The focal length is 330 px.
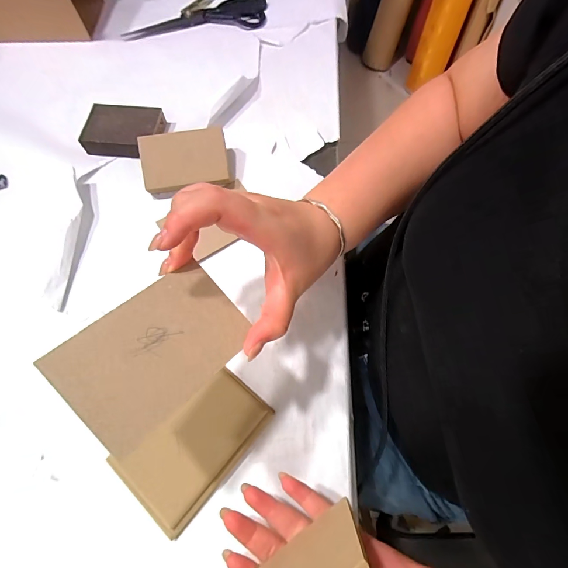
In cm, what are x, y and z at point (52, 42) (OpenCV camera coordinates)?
(-38.0, -39.8, 53.5)

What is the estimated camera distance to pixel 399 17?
149.7 centimetres

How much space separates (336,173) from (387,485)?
0.405 m

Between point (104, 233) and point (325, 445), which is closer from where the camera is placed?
point (325, 445)

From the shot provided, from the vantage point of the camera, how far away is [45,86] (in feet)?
1.679

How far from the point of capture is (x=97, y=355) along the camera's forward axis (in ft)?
0.652

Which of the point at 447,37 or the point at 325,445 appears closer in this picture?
the point at 325,445

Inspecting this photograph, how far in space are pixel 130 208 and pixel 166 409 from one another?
30.6cm

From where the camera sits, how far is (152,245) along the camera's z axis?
0.636 feet

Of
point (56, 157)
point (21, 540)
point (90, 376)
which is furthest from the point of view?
point (56, 157)

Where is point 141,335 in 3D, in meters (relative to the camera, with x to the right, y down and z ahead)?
(-0.093, 0.033, 0.213)

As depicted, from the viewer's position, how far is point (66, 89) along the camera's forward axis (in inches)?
20.05

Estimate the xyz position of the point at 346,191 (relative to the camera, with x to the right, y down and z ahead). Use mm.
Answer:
(56, -82, 288)

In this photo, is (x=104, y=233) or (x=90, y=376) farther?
(x=104, y=233)

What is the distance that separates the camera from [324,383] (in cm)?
33.3

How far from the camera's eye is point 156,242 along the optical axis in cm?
19.4

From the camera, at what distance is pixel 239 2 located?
0.563 metres

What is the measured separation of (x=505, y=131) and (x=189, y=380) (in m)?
0.243

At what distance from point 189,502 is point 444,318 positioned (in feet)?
0.845

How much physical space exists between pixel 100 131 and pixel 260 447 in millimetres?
438

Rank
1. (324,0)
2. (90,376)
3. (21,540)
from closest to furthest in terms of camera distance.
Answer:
(90,376)
(21,540)
(324,0)

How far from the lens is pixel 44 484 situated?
0.307 meters

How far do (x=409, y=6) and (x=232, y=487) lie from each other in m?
1.962
